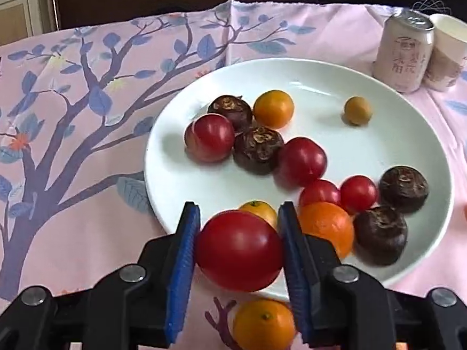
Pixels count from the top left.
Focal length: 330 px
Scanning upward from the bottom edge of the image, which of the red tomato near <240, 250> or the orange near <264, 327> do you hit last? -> the red tomato
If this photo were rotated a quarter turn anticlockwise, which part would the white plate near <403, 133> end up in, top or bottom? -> top
